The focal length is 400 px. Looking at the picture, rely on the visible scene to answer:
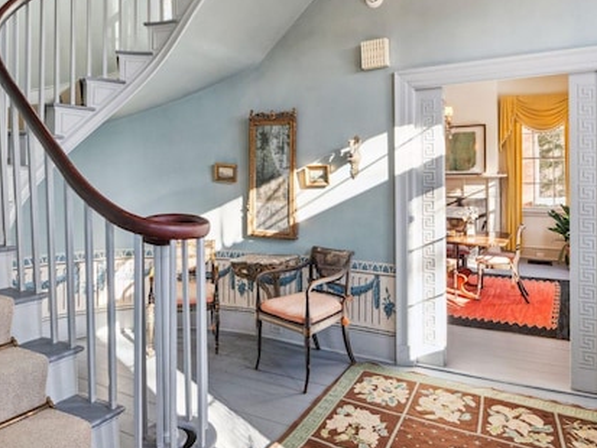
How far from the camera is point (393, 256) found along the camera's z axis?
314 cm

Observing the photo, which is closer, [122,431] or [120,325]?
[122,431]

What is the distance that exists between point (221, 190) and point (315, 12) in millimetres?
1839

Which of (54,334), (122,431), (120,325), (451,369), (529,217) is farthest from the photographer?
(529,217)

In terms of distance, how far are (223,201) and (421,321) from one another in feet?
6.97

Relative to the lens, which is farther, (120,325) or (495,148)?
(495,148)

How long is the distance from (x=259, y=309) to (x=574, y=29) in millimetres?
2918

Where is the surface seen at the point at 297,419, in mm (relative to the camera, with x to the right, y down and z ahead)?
(6, 1157, 2471)

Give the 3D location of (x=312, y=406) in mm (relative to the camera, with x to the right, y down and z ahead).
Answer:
(106, 1145, 2605)

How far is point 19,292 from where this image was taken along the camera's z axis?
181 centimetres

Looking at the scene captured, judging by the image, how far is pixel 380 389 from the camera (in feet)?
9.10

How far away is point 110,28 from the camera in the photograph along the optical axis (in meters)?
3.77

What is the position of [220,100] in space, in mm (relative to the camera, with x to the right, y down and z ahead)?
(-741, -1208, 3863)

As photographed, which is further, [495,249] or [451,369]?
[495,249]

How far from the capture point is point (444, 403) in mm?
2544

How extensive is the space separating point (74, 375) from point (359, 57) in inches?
110

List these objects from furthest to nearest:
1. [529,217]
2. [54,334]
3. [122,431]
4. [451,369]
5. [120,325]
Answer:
[529,217], [120,325], [451,369], [122,431], [54,334]

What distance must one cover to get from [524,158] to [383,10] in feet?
15.9

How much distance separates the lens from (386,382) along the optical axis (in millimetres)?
2867

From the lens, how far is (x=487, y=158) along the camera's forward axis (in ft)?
21.6

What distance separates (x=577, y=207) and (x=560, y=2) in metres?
1.36

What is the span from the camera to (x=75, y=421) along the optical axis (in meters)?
1.51

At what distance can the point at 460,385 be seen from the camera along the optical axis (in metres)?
2.77
